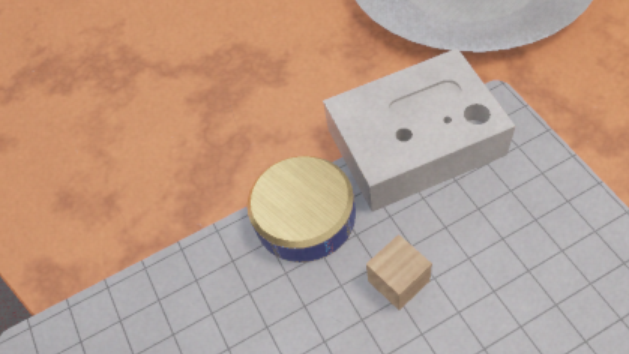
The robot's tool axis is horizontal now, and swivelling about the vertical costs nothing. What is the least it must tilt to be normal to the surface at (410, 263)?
90°
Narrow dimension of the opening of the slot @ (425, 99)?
2.2 centimetres
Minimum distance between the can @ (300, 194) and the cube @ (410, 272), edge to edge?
3.6 centimetres
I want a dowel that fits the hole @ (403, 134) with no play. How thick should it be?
1.4 centimetres
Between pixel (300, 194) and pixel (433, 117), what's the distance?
12.6 centimetres
